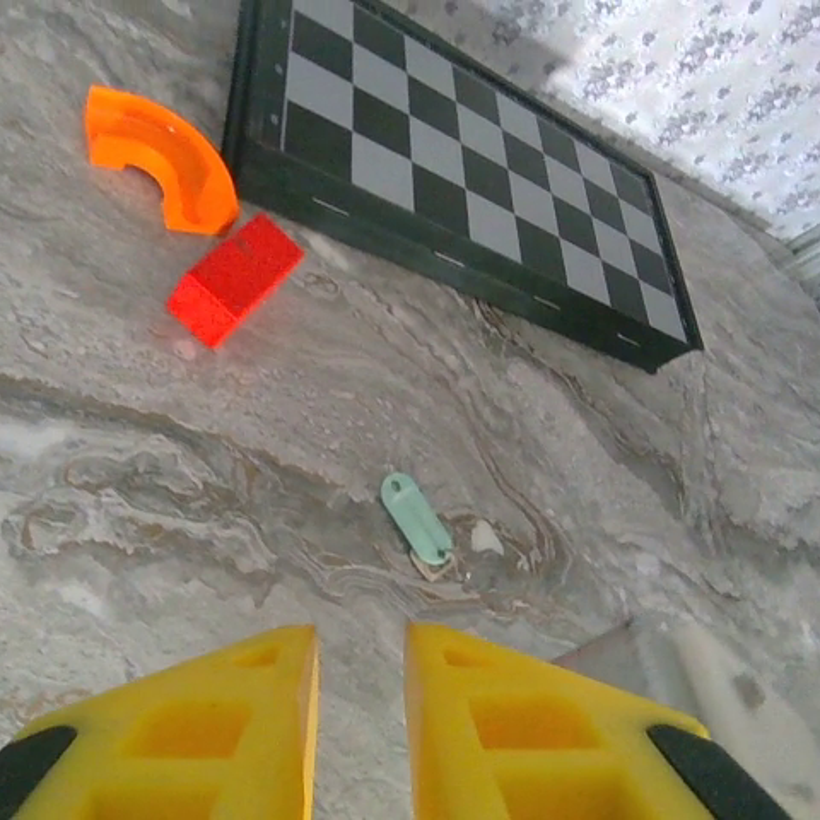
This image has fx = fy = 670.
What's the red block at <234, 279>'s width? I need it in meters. 0.031 m
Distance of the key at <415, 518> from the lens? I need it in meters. 0.324 m
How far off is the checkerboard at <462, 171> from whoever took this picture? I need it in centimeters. 40.7 cm
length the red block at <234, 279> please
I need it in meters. 0.064 m
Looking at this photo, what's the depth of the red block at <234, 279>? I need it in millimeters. 292 mm
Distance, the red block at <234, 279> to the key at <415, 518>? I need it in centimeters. 14.0 cm
